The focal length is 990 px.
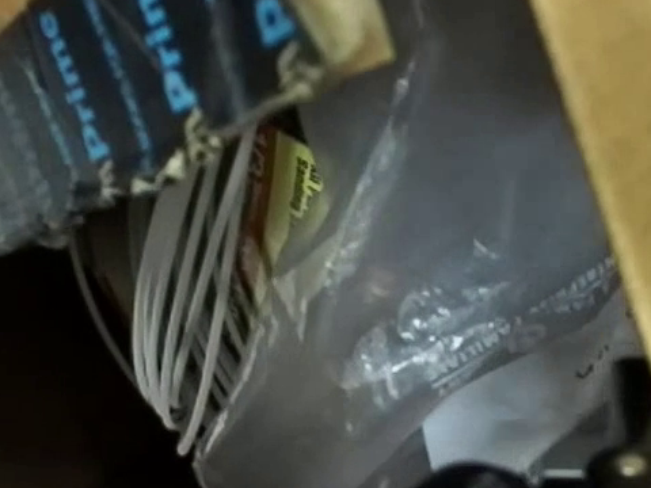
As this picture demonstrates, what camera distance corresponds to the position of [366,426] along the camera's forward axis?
28.4cm

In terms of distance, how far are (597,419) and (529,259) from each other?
0.052 m

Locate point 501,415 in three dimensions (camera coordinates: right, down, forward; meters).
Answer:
(0.048, 0.048, 0.273)

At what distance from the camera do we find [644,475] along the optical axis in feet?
0.387

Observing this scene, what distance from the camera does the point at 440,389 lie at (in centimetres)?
27.3

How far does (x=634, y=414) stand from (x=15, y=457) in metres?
0.330

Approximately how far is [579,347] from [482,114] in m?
0.069

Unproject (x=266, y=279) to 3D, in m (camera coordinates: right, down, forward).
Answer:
(-0.015, 0.010, 0.284)

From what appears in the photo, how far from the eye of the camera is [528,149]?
249 mm

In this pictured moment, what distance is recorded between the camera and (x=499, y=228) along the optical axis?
0.258 m

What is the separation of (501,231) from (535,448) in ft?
0.218

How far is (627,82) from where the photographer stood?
137mm

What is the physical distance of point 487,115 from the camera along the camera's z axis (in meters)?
0.246

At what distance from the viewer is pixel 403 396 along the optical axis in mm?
277

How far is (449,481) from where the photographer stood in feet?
0.386

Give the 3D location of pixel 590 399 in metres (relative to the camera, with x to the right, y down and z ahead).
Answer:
(0.073, 0.043, 0.268)
